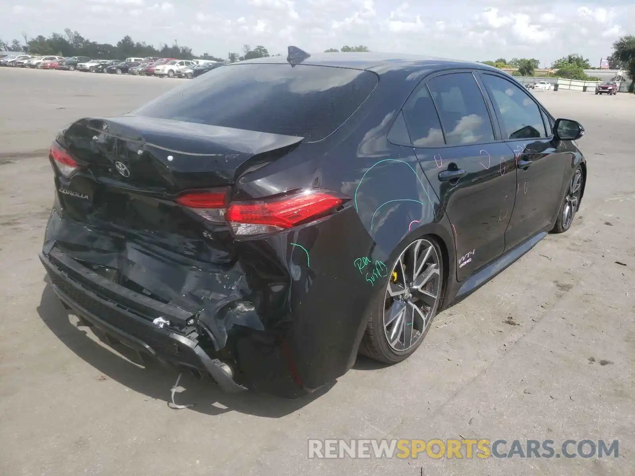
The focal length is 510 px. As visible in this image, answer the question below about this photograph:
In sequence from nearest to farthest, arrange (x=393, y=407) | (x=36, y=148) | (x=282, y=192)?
(x=282, y=192)
(x=393, y=407)
(x=36, y=148)

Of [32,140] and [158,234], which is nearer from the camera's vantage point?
[158,234]

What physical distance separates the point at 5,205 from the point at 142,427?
427 cm

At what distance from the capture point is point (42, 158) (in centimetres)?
816

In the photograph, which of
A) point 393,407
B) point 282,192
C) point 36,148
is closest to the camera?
point 282,192

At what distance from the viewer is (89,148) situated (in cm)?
246

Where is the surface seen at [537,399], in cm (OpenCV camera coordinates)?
(119, 87, 279)

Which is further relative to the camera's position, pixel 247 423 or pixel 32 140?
pixel 32 140

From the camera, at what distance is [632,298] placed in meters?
4.05

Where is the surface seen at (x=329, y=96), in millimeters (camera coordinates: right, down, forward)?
(61, -739, 2686)

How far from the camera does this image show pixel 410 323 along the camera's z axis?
9.87ft

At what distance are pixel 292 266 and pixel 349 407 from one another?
0.93 m

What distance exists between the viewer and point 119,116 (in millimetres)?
2957

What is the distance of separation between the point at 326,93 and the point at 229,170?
0.90 meters

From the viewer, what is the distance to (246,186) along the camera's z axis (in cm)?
209

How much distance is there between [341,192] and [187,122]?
989 mm

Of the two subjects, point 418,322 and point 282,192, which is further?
point 418,322

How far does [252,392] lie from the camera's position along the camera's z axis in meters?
2.63

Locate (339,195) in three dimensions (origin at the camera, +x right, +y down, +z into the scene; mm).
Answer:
(98, -189, 2297)

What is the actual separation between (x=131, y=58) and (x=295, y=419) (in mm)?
72856

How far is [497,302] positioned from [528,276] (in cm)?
70

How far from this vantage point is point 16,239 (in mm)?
4594

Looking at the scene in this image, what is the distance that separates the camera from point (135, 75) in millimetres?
53562
